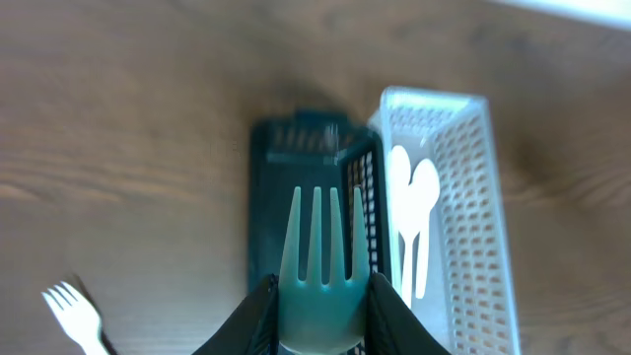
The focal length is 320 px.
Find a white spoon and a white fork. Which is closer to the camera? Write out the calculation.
White spoon: pixel (426, 182), depth ≈ 40.9 cm
White fork: pixel (75, 314), depth ≈ 29.0 cm
Compare the depths: 29.0 < 40.9
Closer: white fork
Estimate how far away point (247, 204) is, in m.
0.353
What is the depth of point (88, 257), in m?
0.303
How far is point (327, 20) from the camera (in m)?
0.428
